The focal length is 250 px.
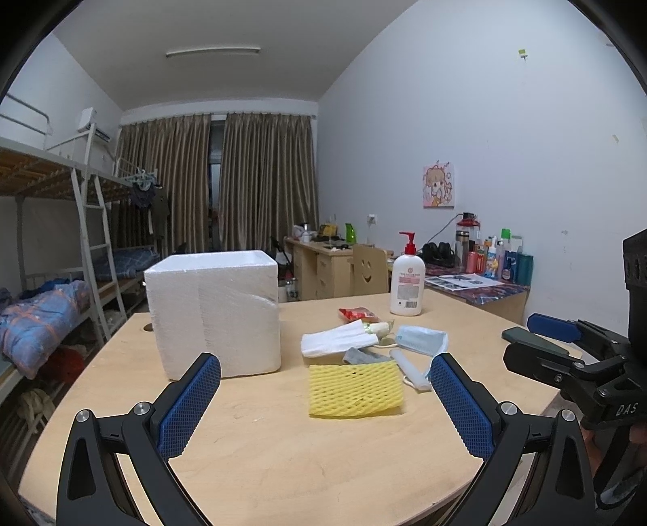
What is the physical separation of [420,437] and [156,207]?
3.596m

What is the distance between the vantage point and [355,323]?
0.429m

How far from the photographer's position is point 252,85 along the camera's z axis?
8.857 ft

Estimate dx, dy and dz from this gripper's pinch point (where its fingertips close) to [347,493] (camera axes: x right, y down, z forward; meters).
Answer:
(0.019, 0.144, 0.023)

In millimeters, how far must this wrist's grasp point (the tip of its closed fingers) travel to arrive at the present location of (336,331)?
306

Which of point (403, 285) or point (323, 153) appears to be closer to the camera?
point (403, 285)

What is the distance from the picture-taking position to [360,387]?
27.5cm

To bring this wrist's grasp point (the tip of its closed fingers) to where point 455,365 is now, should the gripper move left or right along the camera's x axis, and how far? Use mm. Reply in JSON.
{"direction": "right", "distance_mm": 55}

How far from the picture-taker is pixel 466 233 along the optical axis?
110.9 cm

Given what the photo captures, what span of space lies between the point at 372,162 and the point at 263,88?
91.76 inches

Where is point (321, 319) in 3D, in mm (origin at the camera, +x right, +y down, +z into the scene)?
(-9, 85, 549)

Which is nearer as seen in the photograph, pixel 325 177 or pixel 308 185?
pixel 325 177

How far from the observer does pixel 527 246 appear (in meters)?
0.906

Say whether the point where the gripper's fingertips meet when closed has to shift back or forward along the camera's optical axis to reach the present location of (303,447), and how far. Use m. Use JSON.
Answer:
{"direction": "forward", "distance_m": 0.079}

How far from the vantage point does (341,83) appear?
2.586 metres

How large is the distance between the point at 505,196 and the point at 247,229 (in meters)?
3.262

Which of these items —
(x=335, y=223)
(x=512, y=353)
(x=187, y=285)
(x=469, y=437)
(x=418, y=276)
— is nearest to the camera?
(x=469, y=437)

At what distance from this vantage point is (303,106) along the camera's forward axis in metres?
3.368

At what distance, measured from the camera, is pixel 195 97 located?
272.1 centimetres

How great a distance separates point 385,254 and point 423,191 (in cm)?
84.9

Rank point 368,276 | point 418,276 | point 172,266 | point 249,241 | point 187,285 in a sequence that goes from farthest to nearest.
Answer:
point 249,241 > point 368,276 > point 418,276 > point 172,266 > point 187,285

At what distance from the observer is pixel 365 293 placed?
1.306 metres

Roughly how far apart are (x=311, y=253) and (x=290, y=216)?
1.344 metres

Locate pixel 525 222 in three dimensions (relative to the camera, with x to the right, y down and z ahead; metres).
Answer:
(0.978, -0.288, 0.901)

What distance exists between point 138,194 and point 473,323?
3052mm

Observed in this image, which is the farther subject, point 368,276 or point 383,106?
point 383,106

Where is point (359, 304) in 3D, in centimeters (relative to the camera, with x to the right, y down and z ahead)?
(9.0, 6.1, 65.3)
